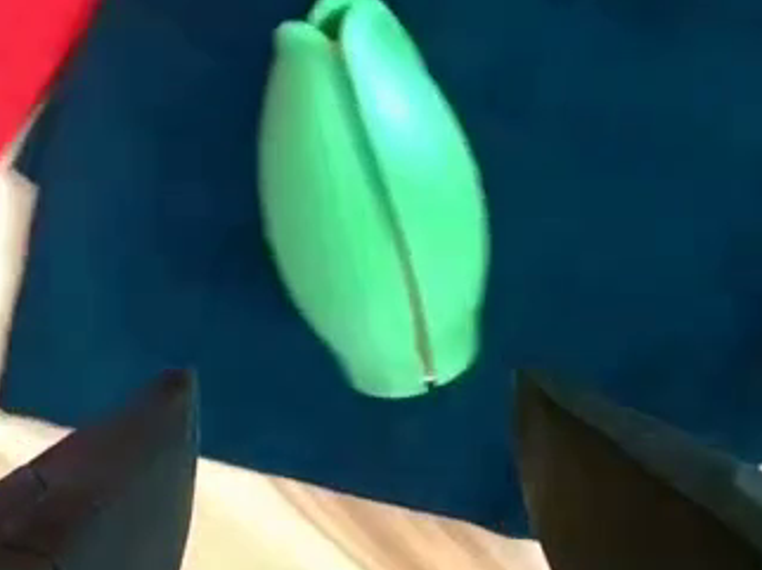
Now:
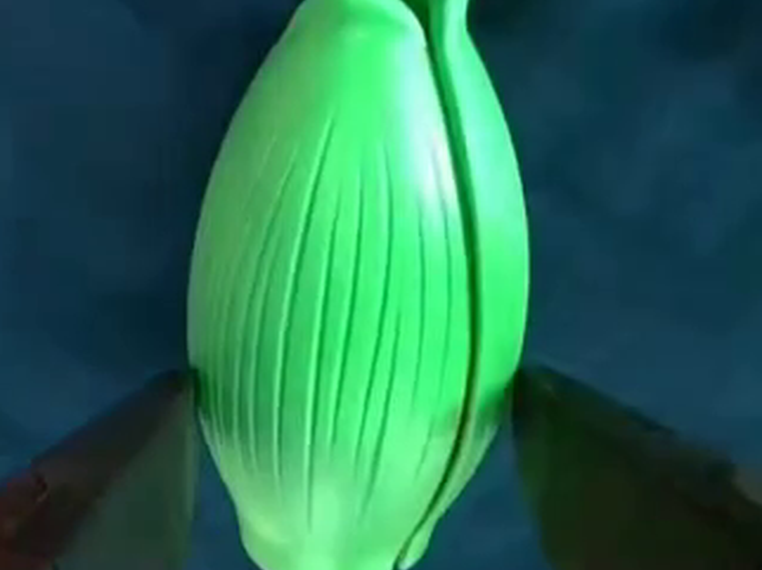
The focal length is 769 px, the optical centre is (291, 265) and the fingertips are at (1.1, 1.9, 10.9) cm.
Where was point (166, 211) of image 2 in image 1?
[250, 166]
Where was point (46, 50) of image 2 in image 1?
[163, 74]
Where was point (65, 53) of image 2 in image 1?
[175, 74]
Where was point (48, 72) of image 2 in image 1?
[166, 88]
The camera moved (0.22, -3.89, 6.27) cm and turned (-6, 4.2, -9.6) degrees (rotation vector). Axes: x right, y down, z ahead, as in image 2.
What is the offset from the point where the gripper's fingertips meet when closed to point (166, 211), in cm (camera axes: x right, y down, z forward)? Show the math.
Same point in image 1: (250, 166)
Lens distortion: small
Without the rotation = (250, 166) rotated by (6, -4.2, 9.6) degrees = (216, 72)
Disparity in y = 72 - 211 = -139 px
Pixels from centre = 72 - 265 = -193 px
Depth = (focal length * move down - pixels from centre * move ahead) / disparity = (769 * (-3.89) - (-193) * 6.27) / (-139) = (-2991.41 - (-1210.11)) / (-139) = -1781.3 / (-139) = 12.8 cm
Right of the camera = (x - centre x) * depth / focal length = (166 - 291) * 12.8 / 769 = -2.1 cm
Down from the camera = (y - centre y) * depth / focal length = (211 - 265) * 12.8 / 769 = -0.9 cm
Offset = (right, down, depth) - fingertips = (-2.1, -0.9, 12.8) - (1.1, 1.9, 10.9) = (-3.2, -2.8, 1.9) cm
Between the fingers? no
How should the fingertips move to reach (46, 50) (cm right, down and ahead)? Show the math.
Same point in image 1: (163, 74)
Lens distortion: small
Without the rotation = (163, 74) rotated by (6, -4.2, 9.6) degrees = (142, -42)
Disparity in x = 142 - 46 = 96 px
Pixels from centre = 142 - 291 = -149 px
Depth = (focal length * move right - pixels from centre * move ahead) / disparity = (769 * 0.22 - (-149) * 6.27) / 96 = (169.18 - (-934.23)) / 96 = 1103.41 / 96 = 11.5 cm
Right of the camera = (x - centre x) * depth / focal length = (46 - 291) * 11.5 / 769 = -3.7 cm
Down from the camera = (y - centre y) * depth / focal length = (50 - 265) * 11.5 / 769 = -3.2 cm
Offset = (right, down, depth) - fingertips = (-3.7, -3.2, 11.5) - (1.1, 1.9, 10.9) = (-4.8, -5.1, 0.6) cm
Between the fingers? no
